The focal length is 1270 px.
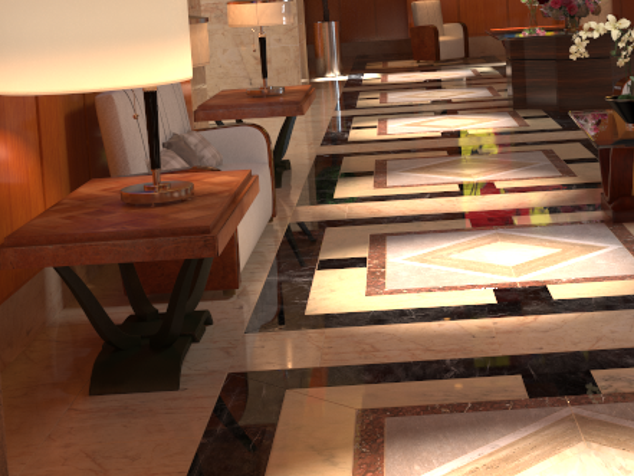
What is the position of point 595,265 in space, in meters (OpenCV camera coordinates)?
(1.28, 0.13, 5.85)

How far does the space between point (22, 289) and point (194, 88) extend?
4.71 m

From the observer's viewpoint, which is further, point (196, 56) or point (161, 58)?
point (196, 56)

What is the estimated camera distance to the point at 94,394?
4566mm

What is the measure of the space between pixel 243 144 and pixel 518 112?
538cm

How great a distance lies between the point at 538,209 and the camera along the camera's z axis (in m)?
7.28

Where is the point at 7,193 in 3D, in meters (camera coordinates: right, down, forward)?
(-1.16, -0.17, 4.91)

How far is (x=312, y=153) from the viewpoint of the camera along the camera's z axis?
10.3m

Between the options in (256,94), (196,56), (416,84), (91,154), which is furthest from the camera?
(416,84)

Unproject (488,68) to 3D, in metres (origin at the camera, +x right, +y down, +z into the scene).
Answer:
(2.41, -2.38, 17.77)

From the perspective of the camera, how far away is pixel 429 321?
515 centimetres

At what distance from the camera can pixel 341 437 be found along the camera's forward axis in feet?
13.0

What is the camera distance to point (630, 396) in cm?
411

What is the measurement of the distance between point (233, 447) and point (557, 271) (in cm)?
232

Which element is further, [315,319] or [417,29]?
[417,29]

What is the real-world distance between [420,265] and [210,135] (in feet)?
5.76

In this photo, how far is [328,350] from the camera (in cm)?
487

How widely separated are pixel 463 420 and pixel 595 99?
8368 mm

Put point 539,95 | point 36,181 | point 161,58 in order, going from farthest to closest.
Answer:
1. point 539,95
2. point 36,181
3. point 161,58

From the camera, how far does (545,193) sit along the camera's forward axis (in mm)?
7754

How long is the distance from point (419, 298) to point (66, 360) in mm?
1482

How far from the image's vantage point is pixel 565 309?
5.16 metres

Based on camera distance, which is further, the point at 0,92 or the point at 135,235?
the point at 135,235
